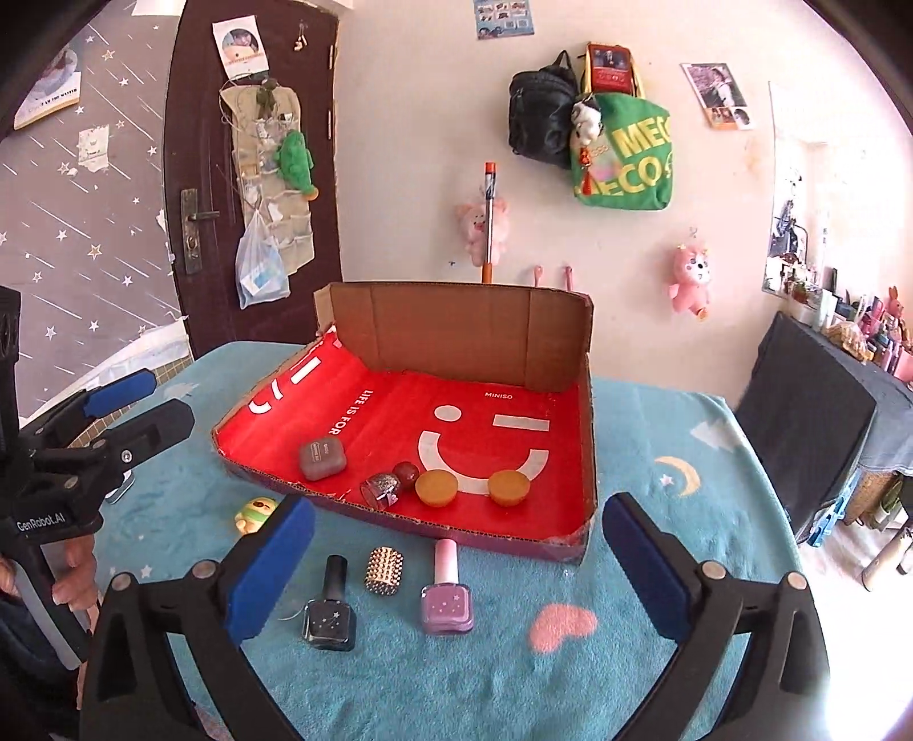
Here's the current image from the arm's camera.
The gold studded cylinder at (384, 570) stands 0.023 m high.
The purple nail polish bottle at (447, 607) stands 0.017 m high.
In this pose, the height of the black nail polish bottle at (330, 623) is 0.018 m.
